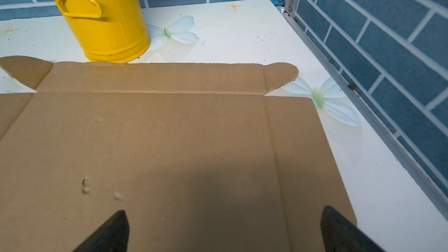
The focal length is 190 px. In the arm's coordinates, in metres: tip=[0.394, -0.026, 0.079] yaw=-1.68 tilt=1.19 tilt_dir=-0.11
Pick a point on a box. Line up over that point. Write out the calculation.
Box: pixel (210, 157)
Going straight down, the gripper lands at: (219, 243)
Error right in the image ≈ -0.008 m
Error up in the image ≈ 0.066 m
Image right, in the arm's axes = (cos(yaw), sin(yaw)) = (cos(-1.68), sin(-1.68)) = (-0.109, -0.994)
Image up, in the arm's axes = (-sin(yaw), cos(yaw)) = (0.994, -0.109)
Move = error right · image right + error up · image up = -0.008 · (-0.109, -0.994) + 0.066 · (0.994, -0.109) = (0.066, 0.001) m
Target = tip + move = (0.394, -0.026) + (0.066, 0.001) = (0.460, -0.025) m
Length of the move = √(0.066² + 0.001²) = 0.066 m
Lined up already (within 0.02 m)? 0.066 ≥ 0.02, so no
